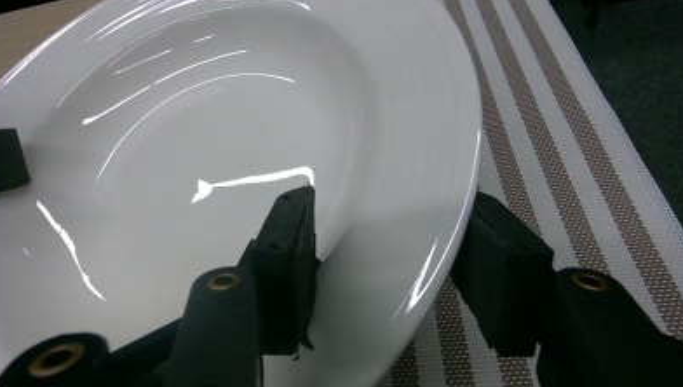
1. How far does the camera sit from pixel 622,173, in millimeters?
It's 189 mm away.
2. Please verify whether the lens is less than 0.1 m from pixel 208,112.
nope
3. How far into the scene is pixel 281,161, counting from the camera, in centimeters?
Roughly 14.0 cm from the viewpoint.
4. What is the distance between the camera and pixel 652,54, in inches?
41.9 in or so.
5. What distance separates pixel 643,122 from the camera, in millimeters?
965 mm.
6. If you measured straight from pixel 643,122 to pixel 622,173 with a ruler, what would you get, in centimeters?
102.4 cm or so.
